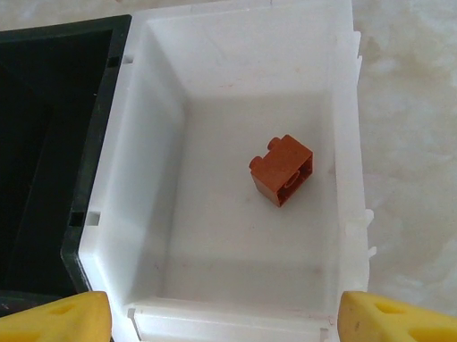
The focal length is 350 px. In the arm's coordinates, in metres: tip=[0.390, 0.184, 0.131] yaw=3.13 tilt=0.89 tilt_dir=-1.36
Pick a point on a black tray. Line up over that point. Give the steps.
Black tray: at (26, 137)
Going straight down, the gripper lands at: (266, 317)
Gap right in the picture: about -0.180 m
Gap up in the picture: about 0.129 m
Picture right, in the arm's axes = (cos(yaw), sin(yaw)) = (cos(3.13), sin(3.13)) = (-1.000, 0.012)
Picture up, in the arm's axes = (-sin(yaw), cos(yaw)) = (-0.012, -1.000)
Move = gap right * picture right + gap up * picture up = -0.180 * (-1.000, 0.012) + 0.129 * (-0.012, -1.000) = (0.178, -0.131) m
Target = tip + move = (0.390, 0.184) + (0.178, -0.131) = (0.568, 0.053) m
Distance to move = sqrt(0.178^2 + (-0.131)^2) = 0.221 m
Already lined up (within 0.02 m)? 0.221 >= 0.02, so no
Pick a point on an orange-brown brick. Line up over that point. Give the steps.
Orange-brown brick: at (282, 170)
Going straight down, the gripper lands at: (266, 317)
Gap right in the picture: about 0.011 m
Gap up in the picture: about 0.076 m
Picture right, in the arm's axes = (cos(yaw), sin(yaw)) = (cos(3.13), sin(3.13)) = (-1.000, 0.012)
Picture up, in the arm's axes = (-sin(yaw), cos(yaw)) = (-0.012, -1.000)
Move = gap right * picture right + gap up * picture up = 0.011 * (-1.000, 0.012) + 0.076 * (-0.012, -1.000) = (-0.012, -0.076) m
Target = tip + move = (0.390, 0.184) + (-0.012, -0.076) = (0.378, 0.108) m
Distance to move = sqrt((-0.012)^2 + (-0.076)^2) = 0.077 m
Already lined up (within 0.02 m)? 0.077 >= 0.02, so no
